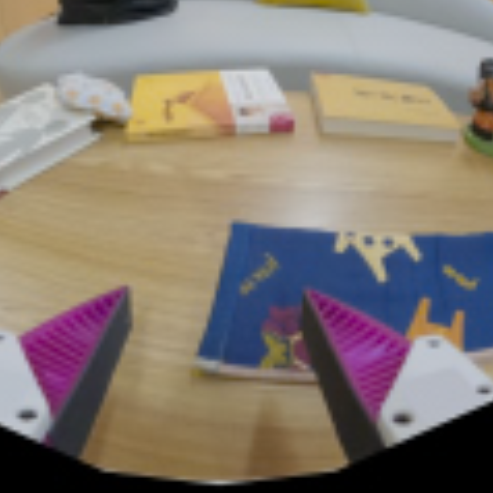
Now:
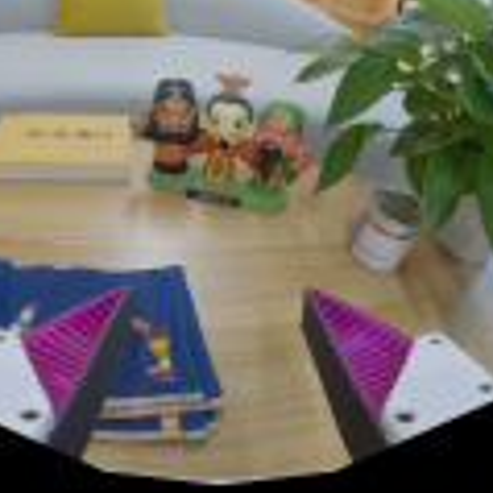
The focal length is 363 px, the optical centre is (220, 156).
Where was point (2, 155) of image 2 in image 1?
[347, 110]
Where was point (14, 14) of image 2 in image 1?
out of view
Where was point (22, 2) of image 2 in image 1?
out of view
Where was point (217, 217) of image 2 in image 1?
out of view
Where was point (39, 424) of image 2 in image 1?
on the gripper
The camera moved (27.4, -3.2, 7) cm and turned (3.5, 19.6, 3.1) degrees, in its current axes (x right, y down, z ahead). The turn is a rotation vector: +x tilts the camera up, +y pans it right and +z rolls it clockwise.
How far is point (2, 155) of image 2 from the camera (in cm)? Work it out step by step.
Same point in image 1: (347, 110)
Lens distortion: too large to triangulate
Depth ≈ 39.4 cm
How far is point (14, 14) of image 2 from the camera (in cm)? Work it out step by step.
Same point in image 1: out of view, so can't triangulate
Depth ≈ 111.6 cm
